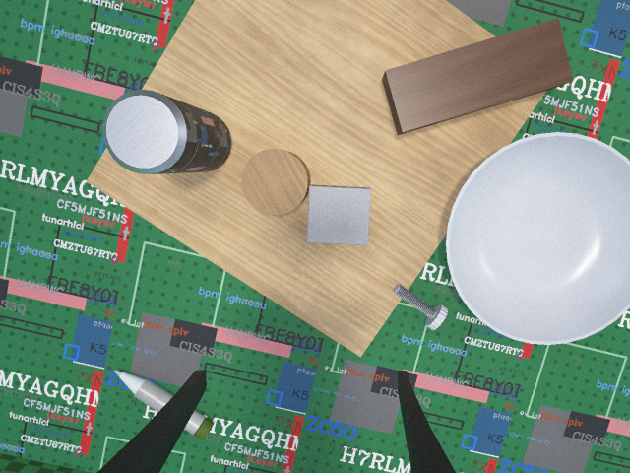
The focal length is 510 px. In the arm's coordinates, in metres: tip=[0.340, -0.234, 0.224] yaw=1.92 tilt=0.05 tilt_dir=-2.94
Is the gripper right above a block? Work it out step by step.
Block: pixel (339, 215)
Where the gripper would land: (332, 242)
Offset right in the picture ≈ 0.007 m
Offset up in the picture ≈ 0.027 m
Picture right, in the arm's axes = (cos(yaw), sin(yaw)) = (cos(1.92), sin(1.92)) = (-0.342, 0.940)
Picture up, in the arm's axes = (-sin(yaw), cos(yaw)) = (-0.940, -0.342)
Move = offset right * picture right + offset up * picture up = 0.007 * (-0.342, 0.940) + 0.027 * (-0.940, -0.342) = (-0.028, -0.003) m
New position = tip + move = (0.340, -0.234) + (-0.028, -0.003) = (0.312, -0.237) m
Length of the move = sqrt((-0.028)^2 + (-0.003)^2) = 0.028 m
Lined up (within 0.02 m)? 0.028 >= 0.02, so no
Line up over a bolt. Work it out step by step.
Bolt: pixel (423, 307)
Where the gripper would land: (332, 242)
Offset right in the picture ≈ 0.084 m
Offset up in the picture ≈ -0.057 m
Picture right, in the arm's axes = (cos(yaw), sin(yaw)) = (cos(1.92), sin(1.92)) = (-0.342, 0.940)
Picture up, in the arm's axes = (-sin(yaw), cos(yaw)) = (-0.940, -0.342)
Move = offset right * picture right + offset up * picture up = 0.084 * (-0.342, 0.940) + (-0.057) * (-0.940, -0.342) = (0.025, 0.098) m
New position = tip + move = (0.340, -0.234) + (0.025, 0.098) = (0.365, -0.136) m
Length of the move = sqrt(0.025^2 + 0.098^2) = 0.101 m
Already lined up (within 0.02 m)? 0.101 >= 0.02, so no
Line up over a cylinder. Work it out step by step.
Cylinder: pixel (276, 181)
Where the gripper would land: (332, 242)
Offset right in the picture ≈ -0.046 m
Offset up in the picture ≈ 0.055 m
Picture right, in the arm's axes = (cos(yaw), sin(yaw)) = (cos(1.92), sin(1.92)) = (-0.342, 0.940)
Picture up, in the arm's axes = (-sin(yaw), cos(yaw)) = (-0.940, -0.342)
Move = offset right * picture right + offset up * picture up = -0.046 * (-0.342, 0.940) + 0.055 * (-0.940, -0.342) = (-0.036, -0.062) m
New position = tip + move = (0.340, -0.234) + (-0.036, -0.062) = (0.304, -0.296) m
Length of the move = sqrt((-0.036)^2 + (-0.062)^2) = 0.072 m
Already lined up (within 0.02 m)? 0.072 >= 0.02, so no
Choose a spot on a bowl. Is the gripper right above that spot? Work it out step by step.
Bowl: pixel (552, 238)
Where the gripper would land: (332, 242)
Offset right in the picture ≈ 0.202 m
Offset up in the picture ≈ 0.005 m
Picture right, in the arm's axes = (cos(yaw), sin(yaw)) = (cos(1.92), sin(1.92)) = (-0.342, 0.940)
Picture up, in the arm's axes = (-sin(yaw), cos(yaw)) = (-0.940, -0.342)
Move = offset right * picture right + offset up * picture up = 0.202 * (-0.342, 0.940) + 0.005 * (-0.940, -0.342) = (-0.074, 0.188) m
New position = tip + move = (0.340, -0.234) + (-0.074, 0.188) = (0.266, -0.046) m
Length of the move = sqrt((-0.074)^2 + 0.188^2) = 0.202 m
Lined up (within 0.02 m)? 0.202 >= 0.02, so no
